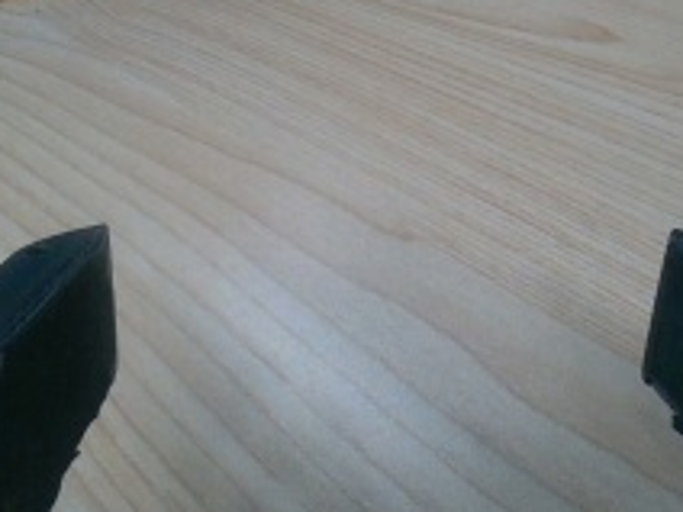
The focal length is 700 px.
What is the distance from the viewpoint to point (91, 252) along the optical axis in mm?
86

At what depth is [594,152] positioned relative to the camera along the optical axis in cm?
17.0

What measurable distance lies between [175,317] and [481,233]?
0.226 ft

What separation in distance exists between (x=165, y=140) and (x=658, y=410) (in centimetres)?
12.9

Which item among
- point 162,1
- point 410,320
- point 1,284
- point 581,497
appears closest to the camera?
point 1,284

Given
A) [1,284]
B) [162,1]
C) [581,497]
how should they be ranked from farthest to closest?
[162,1] → [581,497] → [1,284]

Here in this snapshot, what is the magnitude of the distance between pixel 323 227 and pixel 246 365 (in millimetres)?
38

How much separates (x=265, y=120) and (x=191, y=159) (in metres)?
0.023

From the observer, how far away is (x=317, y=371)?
13.7 centimetres

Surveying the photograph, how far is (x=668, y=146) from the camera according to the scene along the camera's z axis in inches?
6.71

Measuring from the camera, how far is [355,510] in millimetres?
120

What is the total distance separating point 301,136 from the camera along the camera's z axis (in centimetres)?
17.9

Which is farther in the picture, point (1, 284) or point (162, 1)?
point (162, 1)

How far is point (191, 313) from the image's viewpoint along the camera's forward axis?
146 millimetres

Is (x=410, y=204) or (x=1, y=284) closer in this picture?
(x=1, y=284)

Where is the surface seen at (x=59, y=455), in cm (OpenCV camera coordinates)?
(-3.2, 2.2, 7.7)

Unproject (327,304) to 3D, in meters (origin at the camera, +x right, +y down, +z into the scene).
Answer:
(-0.003, 0.010, 0.146)

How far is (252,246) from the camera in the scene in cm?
15.7

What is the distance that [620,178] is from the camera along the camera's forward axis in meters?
0.165

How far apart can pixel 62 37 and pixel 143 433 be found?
0.141 meters

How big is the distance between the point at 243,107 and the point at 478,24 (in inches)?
2.96

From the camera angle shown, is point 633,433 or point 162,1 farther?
point 162,1

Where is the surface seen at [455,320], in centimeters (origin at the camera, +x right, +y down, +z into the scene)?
(2.3, 1.3, 14.3)
